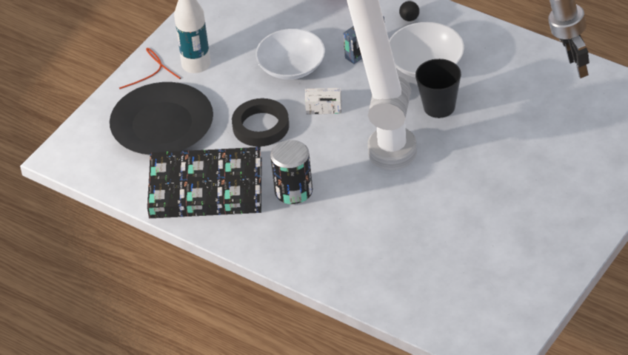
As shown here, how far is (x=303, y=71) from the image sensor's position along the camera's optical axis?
4487 mm

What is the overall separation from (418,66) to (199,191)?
1.826 feet

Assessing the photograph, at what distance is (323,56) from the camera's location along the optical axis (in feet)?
14.827

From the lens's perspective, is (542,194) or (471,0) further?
(471,0)

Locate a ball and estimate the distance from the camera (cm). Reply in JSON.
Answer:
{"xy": [409, 11], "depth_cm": 454.5}

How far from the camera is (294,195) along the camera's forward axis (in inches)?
165.87

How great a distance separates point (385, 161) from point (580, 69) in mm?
454

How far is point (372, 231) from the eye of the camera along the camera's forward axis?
4.173 meters

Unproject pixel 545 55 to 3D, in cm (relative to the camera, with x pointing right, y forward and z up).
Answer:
(47.1, 447.7, 24.8)

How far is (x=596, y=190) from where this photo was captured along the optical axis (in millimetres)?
4209

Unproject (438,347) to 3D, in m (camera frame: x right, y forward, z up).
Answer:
(0.224, 3.967, -0.308)

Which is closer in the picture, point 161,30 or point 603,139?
point 603,139

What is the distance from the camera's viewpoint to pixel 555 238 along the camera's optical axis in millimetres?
4131

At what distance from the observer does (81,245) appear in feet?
16.516

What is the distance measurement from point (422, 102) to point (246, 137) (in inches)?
14.01

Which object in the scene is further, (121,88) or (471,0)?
(471,0)

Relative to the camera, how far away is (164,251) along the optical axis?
197.10 inches

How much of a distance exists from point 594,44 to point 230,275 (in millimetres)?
1121
